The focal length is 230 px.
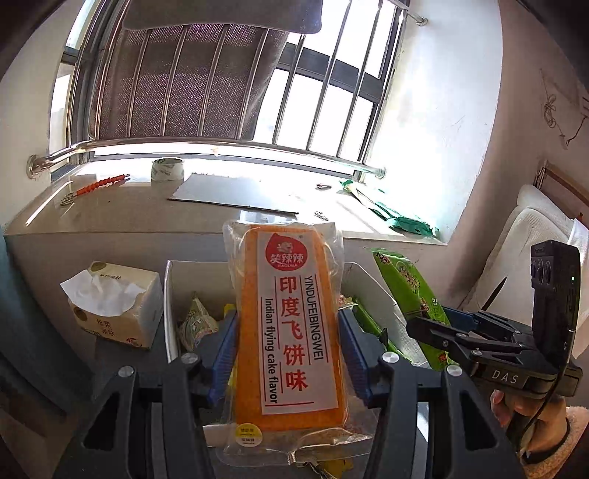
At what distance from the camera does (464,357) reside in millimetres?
105

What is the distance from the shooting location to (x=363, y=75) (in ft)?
1.996

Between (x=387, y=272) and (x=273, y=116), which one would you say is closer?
(x=387, y=272)

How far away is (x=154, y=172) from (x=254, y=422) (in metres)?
0.596

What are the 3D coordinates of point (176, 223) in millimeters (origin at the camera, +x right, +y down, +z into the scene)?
(-189, -53, 342)

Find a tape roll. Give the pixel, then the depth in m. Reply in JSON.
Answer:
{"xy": [168, 170], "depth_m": 0.486}

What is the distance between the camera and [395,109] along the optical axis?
0.752 metres

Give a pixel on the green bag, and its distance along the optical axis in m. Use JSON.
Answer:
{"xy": [409, 291], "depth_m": 0.169}

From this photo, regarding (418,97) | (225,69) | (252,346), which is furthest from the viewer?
(418,97)

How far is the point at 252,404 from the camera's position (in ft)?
0.282

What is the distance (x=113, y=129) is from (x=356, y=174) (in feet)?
3.387

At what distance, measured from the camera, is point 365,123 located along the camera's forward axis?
0.809 meters

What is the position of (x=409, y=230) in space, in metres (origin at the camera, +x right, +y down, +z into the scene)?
(0.347, -0.073, 0.592)

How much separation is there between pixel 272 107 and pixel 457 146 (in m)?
0.631

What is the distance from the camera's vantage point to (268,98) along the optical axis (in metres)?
0.622

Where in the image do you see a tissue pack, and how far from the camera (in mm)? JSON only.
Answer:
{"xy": [114, 306], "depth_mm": 215}

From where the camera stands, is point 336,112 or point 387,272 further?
point 336,112

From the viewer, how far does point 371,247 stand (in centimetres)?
48.1

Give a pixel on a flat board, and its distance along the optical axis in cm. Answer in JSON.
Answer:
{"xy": [236, 192], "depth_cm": 50.6}

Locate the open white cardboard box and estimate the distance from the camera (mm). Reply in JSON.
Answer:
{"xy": [168, 306], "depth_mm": 213}

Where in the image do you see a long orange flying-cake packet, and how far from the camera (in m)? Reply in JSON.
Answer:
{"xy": [291, 332], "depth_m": 0.106}

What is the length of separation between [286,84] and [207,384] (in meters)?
0.794

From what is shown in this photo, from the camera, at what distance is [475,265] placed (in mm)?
811
